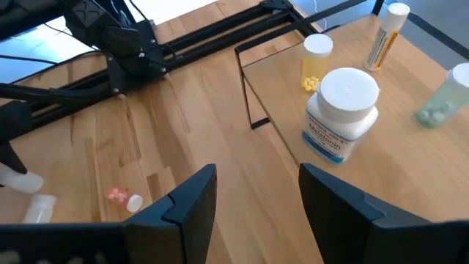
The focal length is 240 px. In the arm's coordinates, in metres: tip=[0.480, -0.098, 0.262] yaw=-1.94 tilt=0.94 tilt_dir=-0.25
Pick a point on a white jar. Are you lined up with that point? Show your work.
White jar: pixel (341, 116)
Spot straight below the gripper: (277, 247)
Error right in the picture ≈ 0.056 m
Error up in the picture ≈ 0.056 m
Picture right, in the arm's axes = (cos(yaw), sin(yaw)) = (cos(-1.94), sin(-1.94)) = (-0.361, -0.933)
Picture up, in the arm's axes = (-sin(yaw), cos(yaw)) = (0.933, -0.361)
Move = error right * picture right + error up * picture up = 0.056 * (-0.361, -0.933) + 0.056 * (0.933, -0.361) = (0.032, -0.072) m
New position = tip + move = (0.480, -0.098) + (0.032, -0.072) = (0.512, -0.170) m
Length of the move = sqrt(0.032^2 + (-0.072)^2) = 0.079 m
Lined up (within 0.02 m)? 0.079 >= 0.02, so no
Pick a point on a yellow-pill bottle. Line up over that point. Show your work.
Yellow-pill bottle: pixel (318, 44)
Spot straight below the gripper: (277, 247)
Error right in the picture ≈ 0.057 m
Error up in the picture ≈ 0.146 m
Picture right, in the arm's axes = (cos(yaw), sin(yaw)) = (cos(-1.94), sin(-1.94)) = (-0.361, -0.933)
Picture up, in the arm's axes = (-sin(yaw), cos(yaw)) = (0.933, -0.361)
Move = error right * picture right + error up * picture up = 0.057 * (-0.361, -0.933) + 0.146 * (0.933, -0.361) = (0.116, -0.106) m
New position = tip + move = (0.480, -0.098) + (0.116, -0.106) = (0.596, -0.204) m
Length of the move = sqrt(0.116^2 + (-0.106)^2) = 0.157 m
Lined up to begin with (within 0.02 m)? 0.157 >= 0.02, so no
